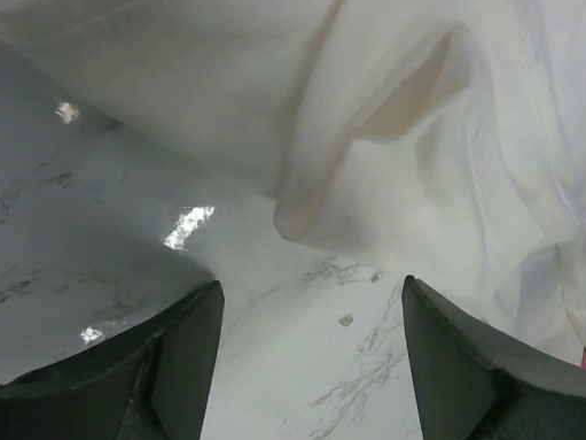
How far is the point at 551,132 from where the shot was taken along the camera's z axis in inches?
9.73

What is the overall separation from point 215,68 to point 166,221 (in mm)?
43

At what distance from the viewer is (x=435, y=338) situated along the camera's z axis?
10.7cm

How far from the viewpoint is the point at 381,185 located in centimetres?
16.1

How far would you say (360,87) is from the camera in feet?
0.469

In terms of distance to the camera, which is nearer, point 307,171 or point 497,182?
point 307,171

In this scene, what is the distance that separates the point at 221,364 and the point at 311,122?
0.097 m

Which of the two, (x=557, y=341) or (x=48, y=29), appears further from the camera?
(x=557, y=341)

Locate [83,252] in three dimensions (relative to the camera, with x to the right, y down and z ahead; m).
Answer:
(-0.054, 0.008, 0.117)

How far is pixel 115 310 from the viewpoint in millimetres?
131

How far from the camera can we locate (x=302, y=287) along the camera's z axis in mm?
181

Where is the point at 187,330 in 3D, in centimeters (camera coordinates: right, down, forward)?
(-2.6, 2.8, 11.3)

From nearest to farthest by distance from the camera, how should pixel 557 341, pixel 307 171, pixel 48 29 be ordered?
pixel 48 29 < pixel 307 171 < pixel 557 341

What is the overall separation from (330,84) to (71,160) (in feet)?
0.246

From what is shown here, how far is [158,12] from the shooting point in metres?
0.102

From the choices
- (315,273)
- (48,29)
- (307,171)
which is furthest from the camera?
(315,273)

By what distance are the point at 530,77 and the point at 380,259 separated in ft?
0.391

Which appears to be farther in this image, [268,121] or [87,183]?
[268,121]

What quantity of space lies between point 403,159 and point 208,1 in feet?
0.278

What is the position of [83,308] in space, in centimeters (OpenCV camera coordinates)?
(-5.7, 2.4, 12.4)

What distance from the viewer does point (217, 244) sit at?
0.143 m

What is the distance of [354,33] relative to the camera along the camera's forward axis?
0.438 ft
